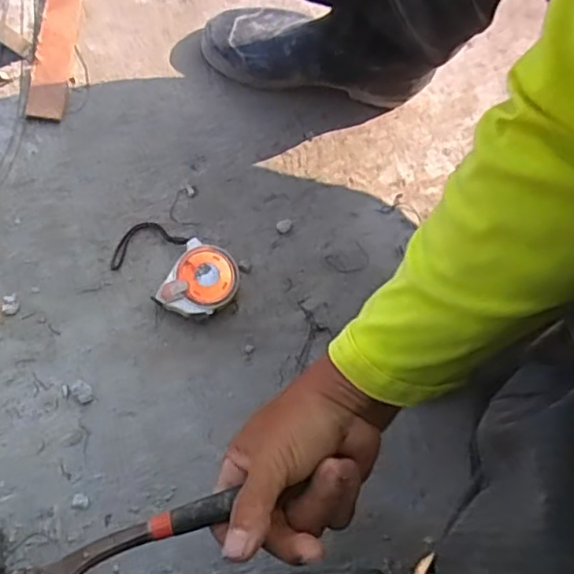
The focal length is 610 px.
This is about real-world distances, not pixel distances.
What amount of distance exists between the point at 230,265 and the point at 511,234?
30.7 cm

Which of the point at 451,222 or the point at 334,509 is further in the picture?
the point at 334,509

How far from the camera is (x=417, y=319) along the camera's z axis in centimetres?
38.1

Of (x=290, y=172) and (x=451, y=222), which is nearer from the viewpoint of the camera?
(x=451, y=222)

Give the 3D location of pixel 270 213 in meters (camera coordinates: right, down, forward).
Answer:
(-0.020, -0.082, 0.665)

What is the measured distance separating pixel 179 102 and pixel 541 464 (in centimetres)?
50.7

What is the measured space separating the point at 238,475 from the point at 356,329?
12.2 cm

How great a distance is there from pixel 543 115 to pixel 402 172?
0.391 metres

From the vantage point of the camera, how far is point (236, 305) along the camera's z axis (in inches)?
25.01

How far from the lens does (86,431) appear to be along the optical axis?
0.572 metres

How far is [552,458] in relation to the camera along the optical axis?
29.2 centimetres

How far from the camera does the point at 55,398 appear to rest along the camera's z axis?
570 millimetres

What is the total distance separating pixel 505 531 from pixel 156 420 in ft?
1.198

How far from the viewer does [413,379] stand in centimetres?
40.9

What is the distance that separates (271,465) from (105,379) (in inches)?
10.15

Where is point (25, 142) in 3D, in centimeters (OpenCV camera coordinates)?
(-28.0, -15.6, 60.6)

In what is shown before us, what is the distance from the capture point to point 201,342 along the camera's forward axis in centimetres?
62.0

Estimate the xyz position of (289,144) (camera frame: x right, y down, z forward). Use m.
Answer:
(0.001, -0.161, 0.682)

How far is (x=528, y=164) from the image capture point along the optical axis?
0.336 meters

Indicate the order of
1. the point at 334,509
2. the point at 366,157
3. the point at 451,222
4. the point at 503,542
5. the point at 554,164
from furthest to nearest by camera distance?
the point at 366,157 → the point at 334,509 → the point at 451,222 → the point at 554,164 → the point at 503,542

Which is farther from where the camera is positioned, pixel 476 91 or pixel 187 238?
pixel 476 91

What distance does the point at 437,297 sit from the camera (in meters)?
0.372

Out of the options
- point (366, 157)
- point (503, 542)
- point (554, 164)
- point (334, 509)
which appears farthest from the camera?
point (366, 157)
